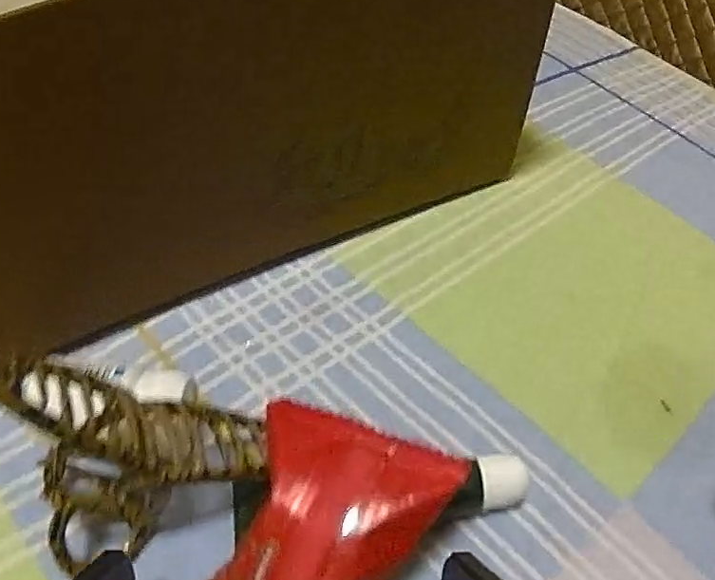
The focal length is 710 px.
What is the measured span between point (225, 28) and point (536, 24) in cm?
12.8

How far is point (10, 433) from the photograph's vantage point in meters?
0.20

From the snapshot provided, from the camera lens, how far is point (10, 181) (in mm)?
172

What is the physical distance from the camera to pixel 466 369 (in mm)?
232

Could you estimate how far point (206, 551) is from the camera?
0.590 ft

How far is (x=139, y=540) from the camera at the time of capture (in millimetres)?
176

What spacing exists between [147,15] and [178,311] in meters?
0.11

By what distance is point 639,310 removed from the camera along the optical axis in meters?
0.26

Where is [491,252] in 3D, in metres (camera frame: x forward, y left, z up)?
(0.275, -0.052, 0.016)

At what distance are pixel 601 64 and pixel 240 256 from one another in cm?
28.5

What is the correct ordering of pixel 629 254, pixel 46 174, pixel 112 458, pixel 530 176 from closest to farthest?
pixel 112 458, pixel 46 174, pixel 629 254, pixel 530 176

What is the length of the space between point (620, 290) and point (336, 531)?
0.557 feet

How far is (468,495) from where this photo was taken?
7.15 inches

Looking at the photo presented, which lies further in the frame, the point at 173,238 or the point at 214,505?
the point at 173,238

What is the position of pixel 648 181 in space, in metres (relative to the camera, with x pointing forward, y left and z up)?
(0.322, -0.141, 0.056)

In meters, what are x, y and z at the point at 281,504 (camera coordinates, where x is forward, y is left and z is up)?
(0.152, 0.017, -0.047)

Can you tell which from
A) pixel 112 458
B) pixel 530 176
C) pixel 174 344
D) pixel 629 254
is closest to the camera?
pixel 112 458

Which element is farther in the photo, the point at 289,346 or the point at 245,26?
the point at 289,346

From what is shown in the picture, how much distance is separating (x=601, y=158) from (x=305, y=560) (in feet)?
0.85

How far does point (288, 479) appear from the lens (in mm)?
154

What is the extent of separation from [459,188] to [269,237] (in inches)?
3.53

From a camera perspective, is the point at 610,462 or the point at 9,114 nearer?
the point at 9,114

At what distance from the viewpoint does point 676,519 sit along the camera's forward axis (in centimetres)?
19.6
